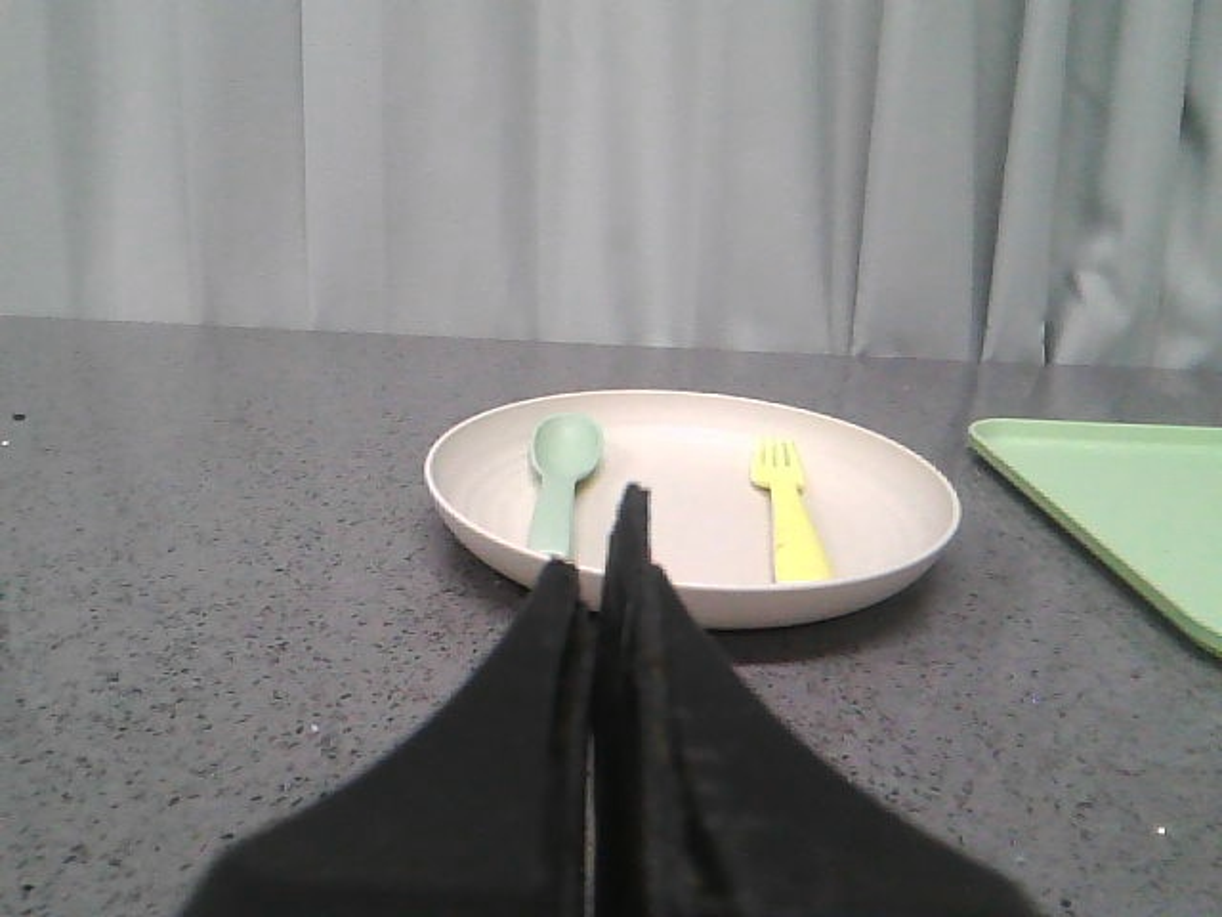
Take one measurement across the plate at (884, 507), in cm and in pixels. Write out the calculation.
Physical span ~ 20.8 cm
Edge pixels: (428, 458), (941, 551)
Span in the image = sqrt((941 - 428)**2 + (551 - 458)**2) = 521 px
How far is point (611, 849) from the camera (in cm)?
9.4
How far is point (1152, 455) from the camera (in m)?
0.540
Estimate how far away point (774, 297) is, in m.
0.759
